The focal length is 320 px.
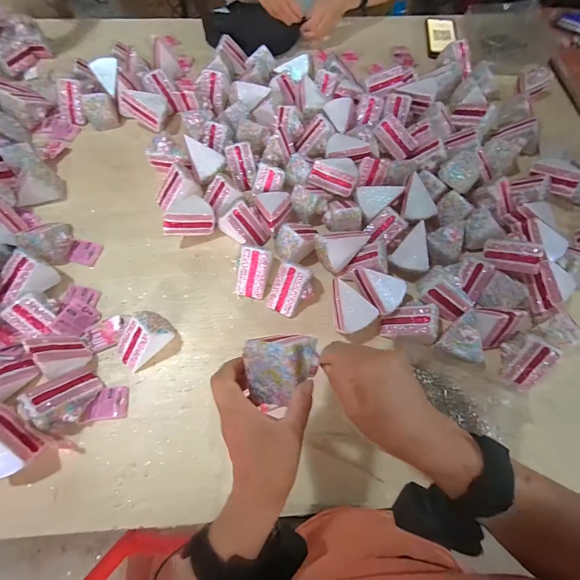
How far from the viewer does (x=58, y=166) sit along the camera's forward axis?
689 millimetres

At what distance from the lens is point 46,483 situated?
46.3 centimetres

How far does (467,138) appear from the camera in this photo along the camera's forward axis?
26.93 inches

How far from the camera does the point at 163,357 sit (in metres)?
0.53

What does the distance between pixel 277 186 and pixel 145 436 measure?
1.631ft

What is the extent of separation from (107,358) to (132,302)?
0.10m

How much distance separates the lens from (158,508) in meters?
0.45

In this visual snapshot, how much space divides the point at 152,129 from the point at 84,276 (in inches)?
14.92

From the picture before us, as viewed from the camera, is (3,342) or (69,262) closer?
(3,342)

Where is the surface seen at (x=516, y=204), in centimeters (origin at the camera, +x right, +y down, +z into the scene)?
(48.2, -18.2, 67.3)

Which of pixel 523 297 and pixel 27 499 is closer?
pixel 27 499

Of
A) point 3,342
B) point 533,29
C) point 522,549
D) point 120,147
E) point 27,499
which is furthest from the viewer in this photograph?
point 533,29

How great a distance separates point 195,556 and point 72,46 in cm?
124.3

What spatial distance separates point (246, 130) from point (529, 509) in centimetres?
73.0

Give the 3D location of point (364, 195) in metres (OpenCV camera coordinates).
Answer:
(0.142, -0.180, 0.606)

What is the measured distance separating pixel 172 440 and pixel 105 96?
0.75 metres

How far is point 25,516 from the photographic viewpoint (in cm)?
44.5

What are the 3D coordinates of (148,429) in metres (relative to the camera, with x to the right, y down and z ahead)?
(-0.218, 0.215, 0.489)

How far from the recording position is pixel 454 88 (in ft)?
2.69

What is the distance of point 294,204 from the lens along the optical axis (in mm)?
617

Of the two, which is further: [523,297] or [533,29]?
[533,29]

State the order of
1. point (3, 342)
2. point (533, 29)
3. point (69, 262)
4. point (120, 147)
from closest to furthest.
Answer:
1. point (3, 342)
2. point (69, 262)
3. point (120, 147)
4. point (533, 29)

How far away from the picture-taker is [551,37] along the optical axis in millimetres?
956
